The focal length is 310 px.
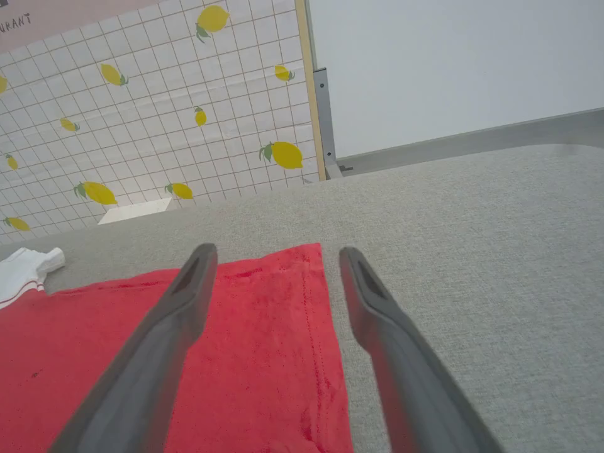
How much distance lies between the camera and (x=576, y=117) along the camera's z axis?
994 millimetres

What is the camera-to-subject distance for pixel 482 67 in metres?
0.881

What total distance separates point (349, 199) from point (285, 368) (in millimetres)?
197

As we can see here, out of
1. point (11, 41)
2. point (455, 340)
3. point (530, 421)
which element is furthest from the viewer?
point (11, 41)

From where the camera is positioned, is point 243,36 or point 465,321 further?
point 243,36

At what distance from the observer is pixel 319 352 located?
0.642 ft

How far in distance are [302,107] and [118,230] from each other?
526 millimetres

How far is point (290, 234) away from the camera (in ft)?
0.975

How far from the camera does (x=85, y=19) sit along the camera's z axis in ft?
1.898

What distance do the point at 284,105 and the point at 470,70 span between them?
0.544m

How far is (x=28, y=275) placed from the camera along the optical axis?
0.288 m

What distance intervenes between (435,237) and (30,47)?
2.870 ft

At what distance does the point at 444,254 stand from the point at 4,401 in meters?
0.337

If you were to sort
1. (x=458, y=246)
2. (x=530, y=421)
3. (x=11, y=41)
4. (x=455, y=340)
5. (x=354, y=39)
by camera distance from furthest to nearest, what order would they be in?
1. (x=354, y=39)
2. (x=11, y=41)
3. (x=458, y=246)
4. (x=455, y=340)
5. (x=530, y=421)

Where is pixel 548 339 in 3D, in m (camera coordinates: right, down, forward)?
(0.143, 0.066, 0.193)

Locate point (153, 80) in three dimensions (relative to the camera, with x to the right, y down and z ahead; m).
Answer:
(-0.338, -0.334, 0.663)

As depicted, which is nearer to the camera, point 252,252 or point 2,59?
point 252,252

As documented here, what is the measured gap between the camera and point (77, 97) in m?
0.665

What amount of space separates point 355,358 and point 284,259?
0.096 meters

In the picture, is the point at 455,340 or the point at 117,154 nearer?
the point at 455,340

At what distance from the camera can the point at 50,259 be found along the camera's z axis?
30.1 cm

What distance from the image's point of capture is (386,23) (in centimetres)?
79.7

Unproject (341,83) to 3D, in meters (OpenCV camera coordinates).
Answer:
(0.108, -0.397, 0.871)
